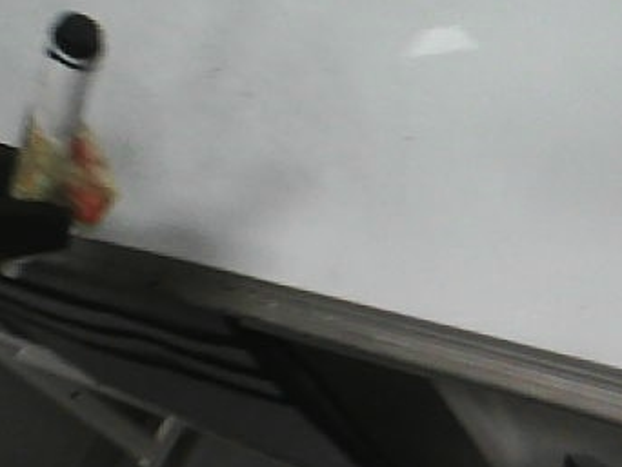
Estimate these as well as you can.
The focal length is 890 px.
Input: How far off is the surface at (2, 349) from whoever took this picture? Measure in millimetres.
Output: Depth: 1172 millimetres.
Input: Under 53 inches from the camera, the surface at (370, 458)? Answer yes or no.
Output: Yes.
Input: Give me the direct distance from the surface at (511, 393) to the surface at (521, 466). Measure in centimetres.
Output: Estimated: 23.8 centimetres.
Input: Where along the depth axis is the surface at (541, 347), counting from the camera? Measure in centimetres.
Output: Close to 30.0 centimetres.
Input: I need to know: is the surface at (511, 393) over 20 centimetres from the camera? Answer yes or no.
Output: Yes.
